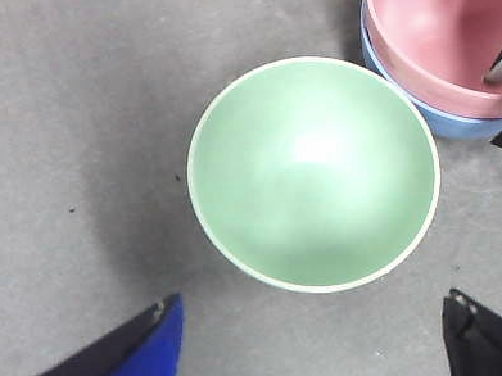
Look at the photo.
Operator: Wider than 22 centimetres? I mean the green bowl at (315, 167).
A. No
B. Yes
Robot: A.
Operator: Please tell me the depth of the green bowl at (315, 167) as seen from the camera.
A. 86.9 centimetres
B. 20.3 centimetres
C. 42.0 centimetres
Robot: C.
